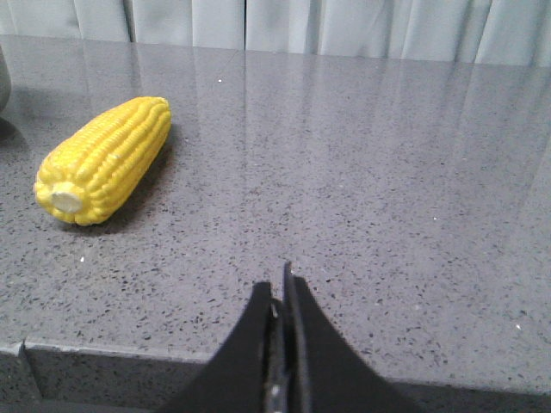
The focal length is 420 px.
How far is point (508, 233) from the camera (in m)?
0.277
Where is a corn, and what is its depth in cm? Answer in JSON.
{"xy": [90, 174], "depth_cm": 24.2}
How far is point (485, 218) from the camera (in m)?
0.292
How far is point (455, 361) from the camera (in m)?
0.187
